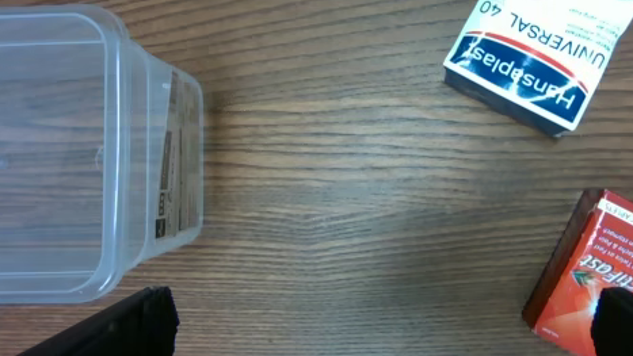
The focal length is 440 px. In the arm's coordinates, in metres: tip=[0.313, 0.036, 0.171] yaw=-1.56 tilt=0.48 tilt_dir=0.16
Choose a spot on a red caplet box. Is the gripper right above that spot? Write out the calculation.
Red caplet box: pixel (628, 249)
Going straight down, the gripper lands at: (401, 219)
Error right in the image ≈ 0.121 m
Error up in the image ≈ -0.010 m
Image right, in the arm's axes = (cos(yaw), sin(yaw)) = (cos(-1.56), sin(-1.56)) = (0.011, -1.000)
Image up, in the arm's axes = (-sin(yaw), cos(yaw)) = (1.000, 0.011)
Move = error right · image right + error up · image up = 0.121 · (0.011, -1.000) + (-0.010) · (1.000, 0.011) = (-0.009, -0.121) m
Target = tip + move = (0.313, 0.036) + (-0.009, -0.121) = (0.304, -0.085) m
Length of the move = √((-0.009)² + (-0.121)²) = 0.121 m
Lined up (within 0.02 m)? 0.121 ≥ 0.02, so no
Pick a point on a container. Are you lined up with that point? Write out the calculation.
Container: pixel (76, 201)
Going straight down, the gripper lands at: (401, 219)
Error right in the image ≈ -0.221 m
Error up in the image ≈ 0.008 m
Image right, in the arm's axes = (cos(yaw), sin(yaw)) = (cos(-1.56), sin(-1.56)) = (0.011, -1.000)
Image up, in the arm's axes = (-sin(yaw), cos(yaw)) = (1.000, 0.011)
Move = error right · image right + error up · image up = -0.221 · (0.011, -1.000) + 0.008 · (1.000, 0.011) = (0.006, 0.221) m
Target = tip + move = (0.313, 0.036) + (0.006, 0.221) = (0.319, 0.257) m
Length of the move = √(0.006² + 0.221²) = 0.221 m
Lined up (within 0.02 m)? 0.221 ≥ 0.02, so no
